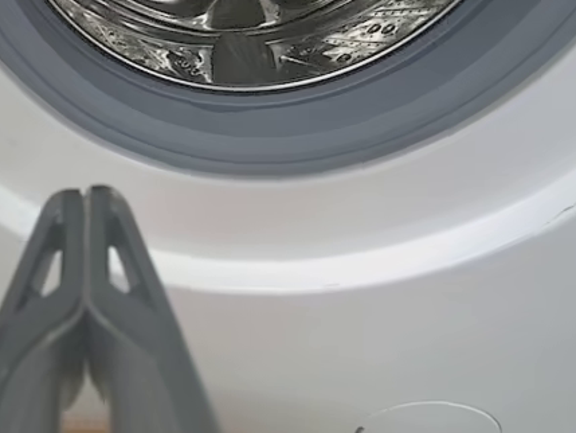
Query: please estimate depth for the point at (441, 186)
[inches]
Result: I'd estimate 16.8 inches.
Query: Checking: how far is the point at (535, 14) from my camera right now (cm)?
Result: 36.1 centimetres or so.
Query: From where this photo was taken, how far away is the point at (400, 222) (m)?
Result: About 0.442 metres from the camera.
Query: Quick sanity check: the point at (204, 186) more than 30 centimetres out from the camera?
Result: yes
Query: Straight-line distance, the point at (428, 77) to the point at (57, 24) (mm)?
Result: approx 219 millimetres
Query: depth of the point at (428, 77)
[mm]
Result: Approximately 395 millimetres.
